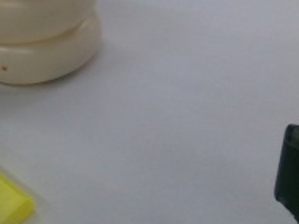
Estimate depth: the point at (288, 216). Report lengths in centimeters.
Somewhere near 16.1 centimeters.
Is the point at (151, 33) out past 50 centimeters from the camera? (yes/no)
No.
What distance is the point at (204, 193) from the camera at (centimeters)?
About 16.8 centimeters from the camera.
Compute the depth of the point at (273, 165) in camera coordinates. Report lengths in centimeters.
That's 18.3 centimeters.
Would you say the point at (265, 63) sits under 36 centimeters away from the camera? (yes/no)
Yes.
